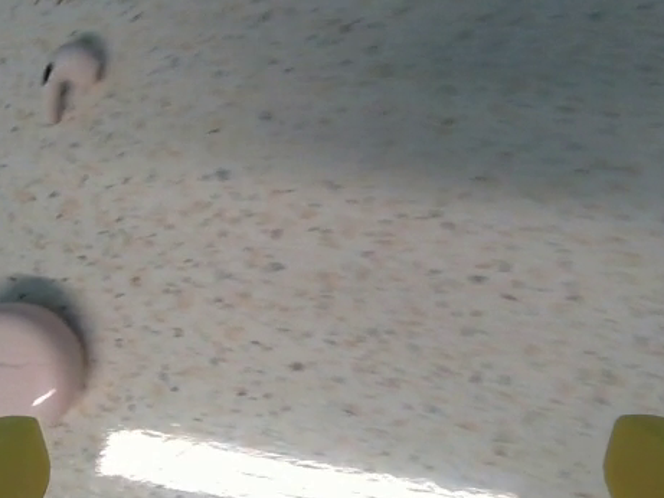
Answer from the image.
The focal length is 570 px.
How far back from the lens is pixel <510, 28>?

18.9 cm

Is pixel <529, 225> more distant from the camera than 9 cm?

yes

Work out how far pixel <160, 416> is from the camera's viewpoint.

21.2 cm

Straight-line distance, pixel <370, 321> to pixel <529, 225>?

6.3 cm

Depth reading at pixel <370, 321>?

20.0 cm

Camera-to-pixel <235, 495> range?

21.0 cm

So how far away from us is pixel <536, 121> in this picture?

19.0 cm

